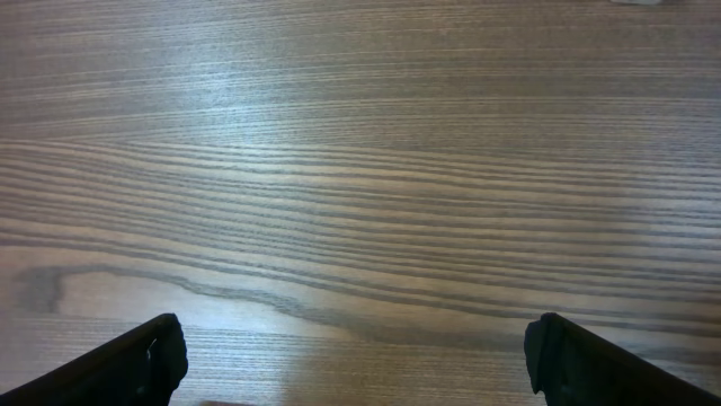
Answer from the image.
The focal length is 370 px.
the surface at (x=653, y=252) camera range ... 25.7 centimeters
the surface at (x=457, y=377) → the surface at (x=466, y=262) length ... 9.0 centimeters
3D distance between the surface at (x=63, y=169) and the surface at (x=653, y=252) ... 46.8 centimeters
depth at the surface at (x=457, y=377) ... 28.1 centimeters
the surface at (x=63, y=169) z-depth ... 30.8 centimeters
